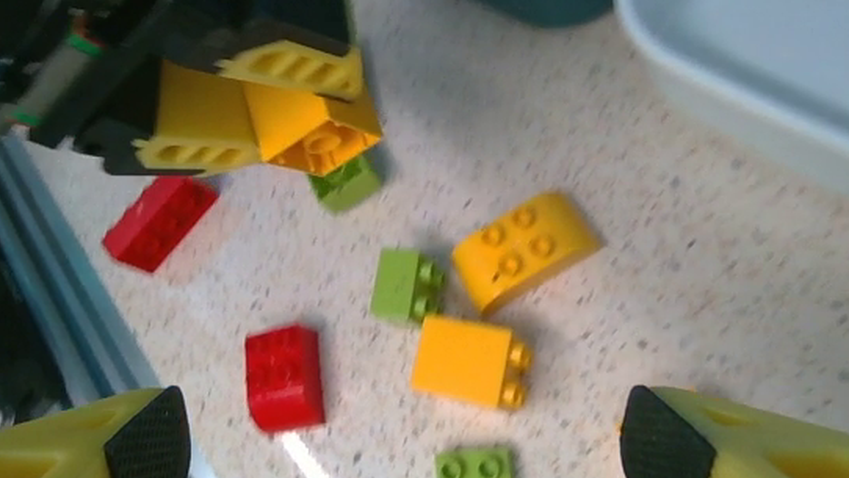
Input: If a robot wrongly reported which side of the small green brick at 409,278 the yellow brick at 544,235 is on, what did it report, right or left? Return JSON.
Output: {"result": "left"}
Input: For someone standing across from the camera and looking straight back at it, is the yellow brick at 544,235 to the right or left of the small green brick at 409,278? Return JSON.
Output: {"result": "left"}
